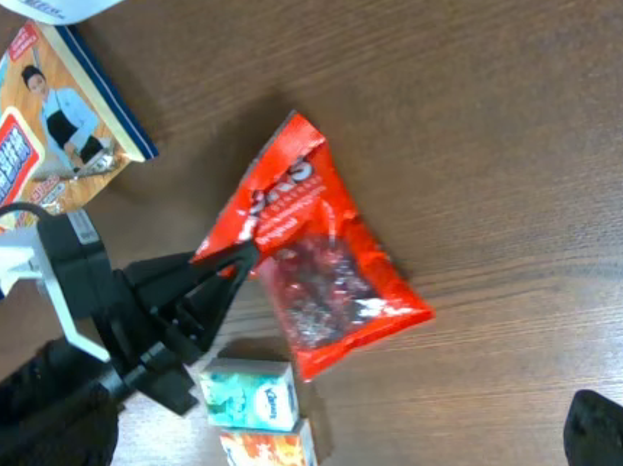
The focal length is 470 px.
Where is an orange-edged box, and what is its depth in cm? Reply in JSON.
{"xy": [271, 456], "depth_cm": 38.4}
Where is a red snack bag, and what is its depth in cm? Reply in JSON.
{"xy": [345, 301], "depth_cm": 32.6}
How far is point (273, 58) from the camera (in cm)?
32.1
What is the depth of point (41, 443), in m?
0.072
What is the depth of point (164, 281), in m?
0.278
